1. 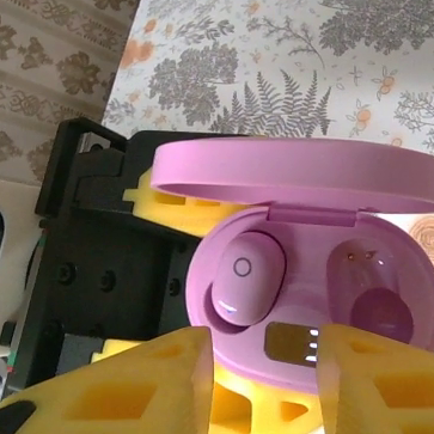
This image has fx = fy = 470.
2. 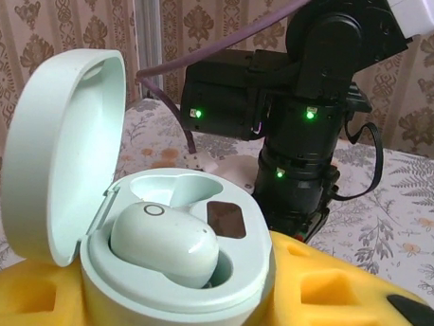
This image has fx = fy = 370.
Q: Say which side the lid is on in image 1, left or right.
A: right
